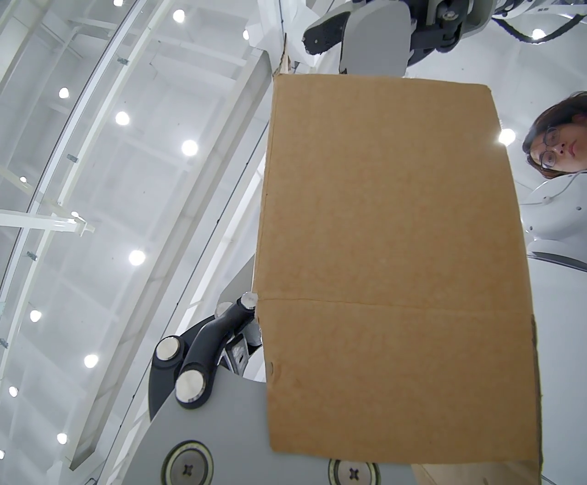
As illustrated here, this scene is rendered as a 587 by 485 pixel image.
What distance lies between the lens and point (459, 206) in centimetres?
6.2

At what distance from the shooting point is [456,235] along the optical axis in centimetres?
6.0

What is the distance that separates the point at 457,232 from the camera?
0.060 meters
